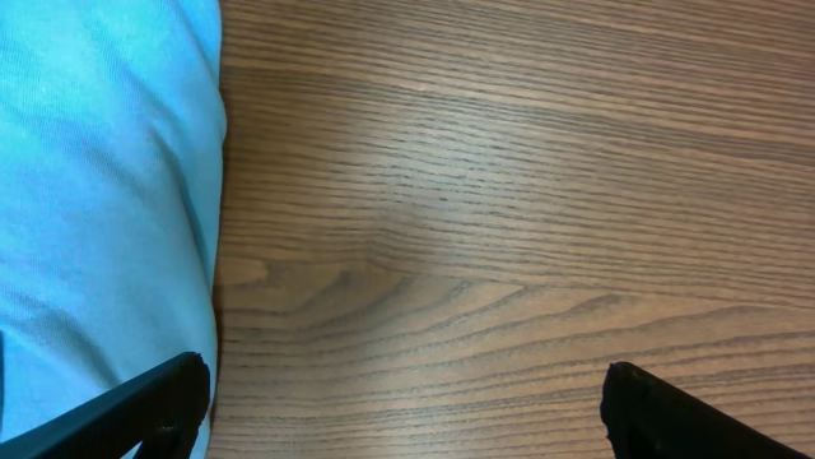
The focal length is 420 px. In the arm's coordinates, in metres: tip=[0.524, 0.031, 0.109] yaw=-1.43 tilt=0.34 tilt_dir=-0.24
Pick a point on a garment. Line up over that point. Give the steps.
Garment: at (115, 123)
Going straight down, the gripper lands at: (377, 266)
Gap right in the image ≈ -0.108 m
Gap up in the image ≈ 0.066 m
Image right, in the arm's axes = (cos(yaw), sin(yaw)) = (cos(-1.43), sin(-1.43)) = (0.140, -0.990)
Image up, in the arm's axes = (-sin(yaw), cos(yaw)) = (0.990, 0.140)
Move = gap right × image right + gap up × image up = -0.108 × (0.140, -0.990) + 0.066 × (0.990, 0.140) = (0.050, 0.116) m
New position = tip + move = (0.524, 0.031) + (0.050, 0.116) = (0.574, 0.147) m
Distance to move = √(0.050² + 0.116²) = 0.126 m
Lined up before the move (within 0.02 m)? 0.126 ≥ 0.02, so no
